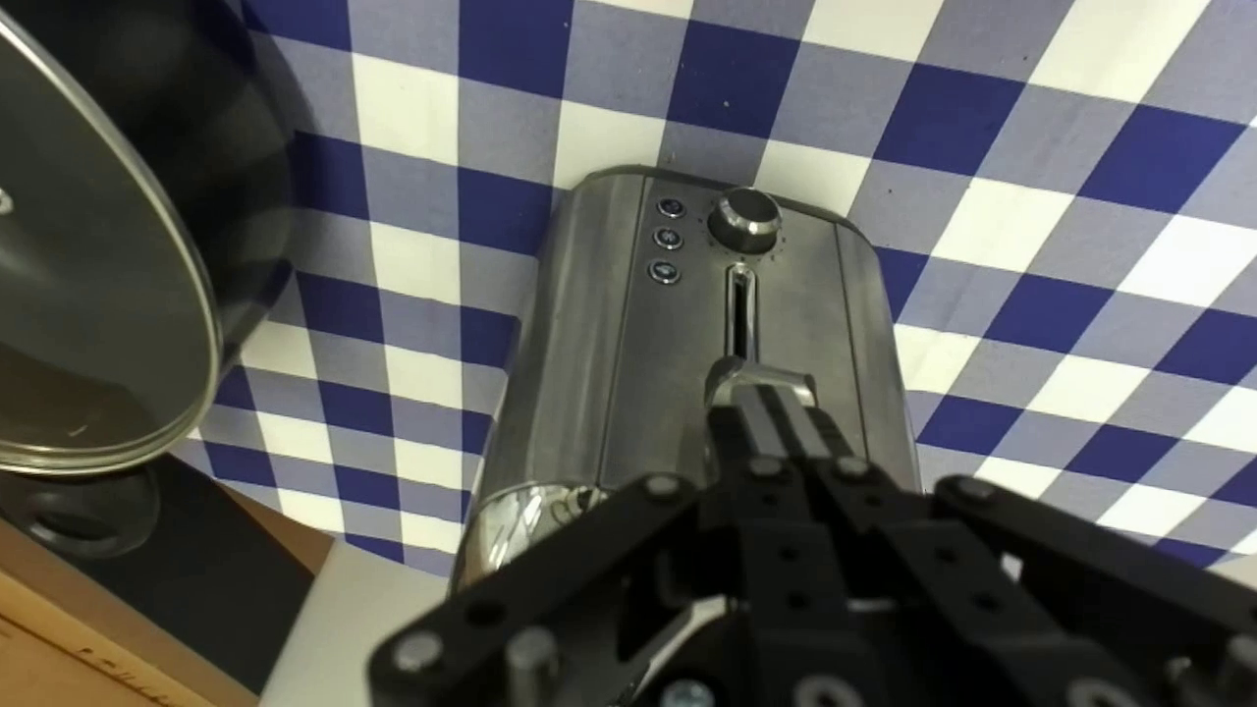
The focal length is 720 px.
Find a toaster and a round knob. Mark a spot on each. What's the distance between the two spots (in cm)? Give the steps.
Toaster: at (709, 281), depth ≈ 25.9 cm
Round knob: at (743, 222), depth ≈ 26.7 cm
Difference in the image plane ≈ 2.6 cm
Depth difference = 26.7 - 25.9 = 0.8 cm
Straight-line distance = sqrt(difference in the image plane^2 + depth difference^2) = sqrt(2.6^2 + 0.8^2) = 2.7 cm
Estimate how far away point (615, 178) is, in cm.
29.3
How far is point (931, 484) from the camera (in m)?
0.44
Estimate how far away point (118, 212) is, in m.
0.22
